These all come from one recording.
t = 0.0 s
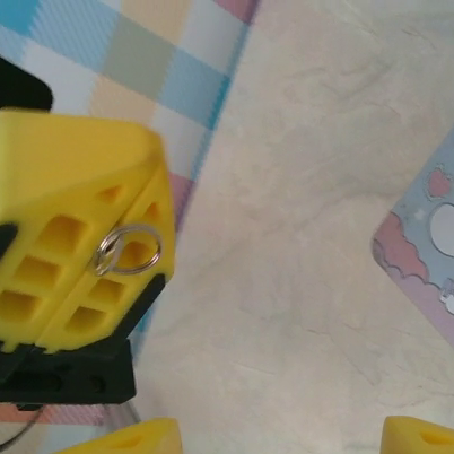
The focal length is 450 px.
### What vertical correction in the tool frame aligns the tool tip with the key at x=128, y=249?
2.6cm up

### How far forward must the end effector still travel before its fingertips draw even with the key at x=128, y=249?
Approx. 4.0cm

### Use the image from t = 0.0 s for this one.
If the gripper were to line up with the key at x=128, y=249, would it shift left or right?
Left

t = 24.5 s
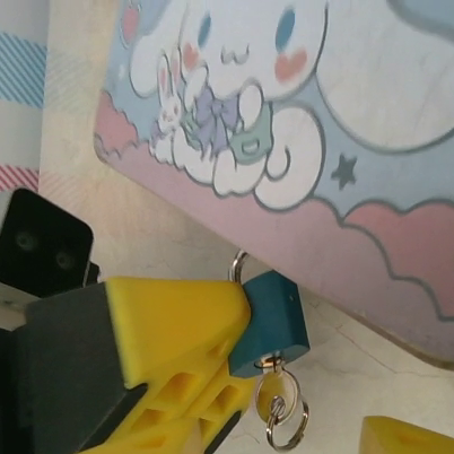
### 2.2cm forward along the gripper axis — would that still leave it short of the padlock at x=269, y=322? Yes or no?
Yes

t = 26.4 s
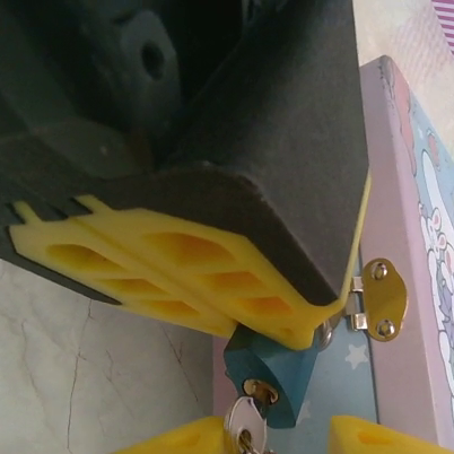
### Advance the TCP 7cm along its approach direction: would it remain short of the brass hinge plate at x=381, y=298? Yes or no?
No

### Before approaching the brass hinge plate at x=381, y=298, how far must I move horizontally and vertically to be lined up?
2.9cm right; 1.0cm up

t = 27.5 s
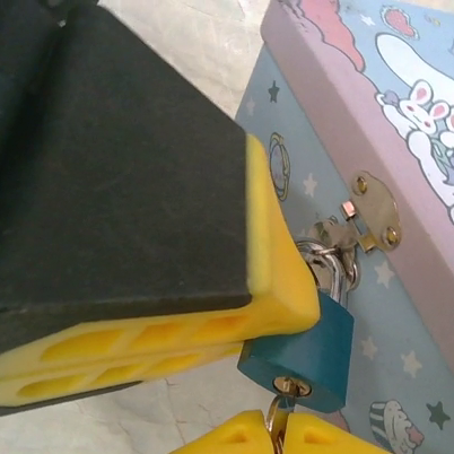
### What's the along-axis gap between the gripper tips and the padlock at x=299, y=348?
Approx. 0.9cm

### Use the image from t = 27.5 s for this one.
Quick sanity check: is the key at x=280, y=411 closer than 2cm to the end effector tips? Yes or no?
Yes

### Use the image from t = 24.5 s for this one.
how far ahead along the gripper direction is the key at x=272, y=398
Approx. 2.5cm

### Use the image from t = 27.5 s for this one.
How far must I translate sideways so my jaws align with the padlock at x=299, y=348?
0.4cm right

